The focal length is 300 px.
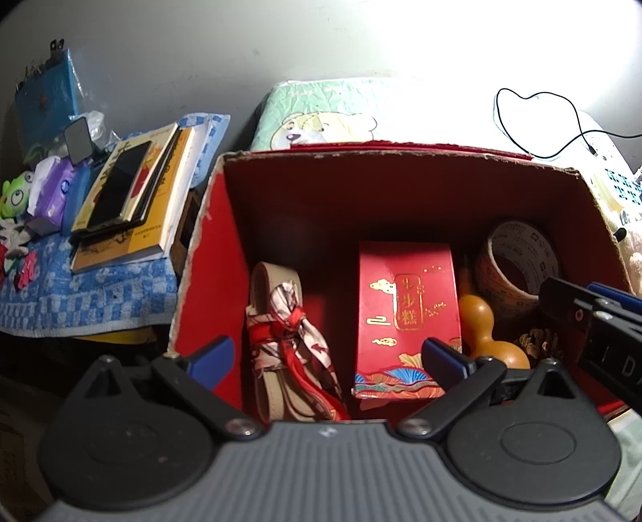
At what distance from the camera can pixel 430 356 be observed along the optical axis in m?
0.123

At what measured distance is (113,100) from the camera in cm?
46.3

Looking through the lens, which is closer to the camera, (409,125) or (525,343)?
(525,343)

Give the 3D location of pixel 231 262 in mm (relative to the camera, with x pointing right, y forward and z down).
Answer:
(-76, 217, -3)

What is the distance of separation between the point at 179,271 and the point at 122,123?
506mm

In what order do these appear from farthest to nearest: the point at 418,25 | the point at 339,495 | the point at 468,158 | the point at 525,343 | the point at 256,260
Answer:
the point at 418,25, the point at 256,260, the point at 525,343, the point at 468,158, the point at 339,495

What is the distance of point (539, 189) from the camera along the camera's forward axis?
0.210 metres

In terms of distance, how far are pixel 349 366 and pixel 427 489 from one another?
20.7 cm

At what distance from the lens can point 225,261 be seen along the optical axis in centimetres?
20.6

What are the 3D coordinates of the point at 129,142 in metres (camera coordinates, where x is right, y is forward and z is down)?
(-0.372, 0.422, -0.228)

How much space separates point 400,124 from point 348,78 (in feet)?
0.620

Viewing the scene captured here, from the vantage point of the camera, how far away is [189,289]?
0.492 feet

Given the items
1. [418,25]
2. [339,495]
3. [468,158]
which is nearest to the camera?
[339,495]

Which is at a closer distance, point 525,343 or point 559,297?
point 559,297

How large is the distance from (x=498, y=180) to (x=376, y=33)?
41.8 centimetres

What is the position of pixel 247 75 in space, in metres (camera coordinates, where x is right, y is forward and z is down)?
(-0.168, 0.489, -0.380)

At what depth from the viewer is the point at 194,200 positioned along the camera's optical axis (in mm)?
404

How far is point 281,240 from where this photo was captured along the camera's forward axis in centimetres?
27.2

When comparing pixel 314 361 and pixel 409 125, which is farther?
pixel 409 125

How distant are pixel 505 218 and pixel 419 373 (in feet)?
0.543

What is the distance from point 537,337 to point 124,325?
0.438 m

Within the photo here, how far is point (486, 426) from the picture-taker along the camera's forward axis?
55 millimetres

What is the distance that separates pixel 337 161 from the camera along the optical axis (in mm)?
199
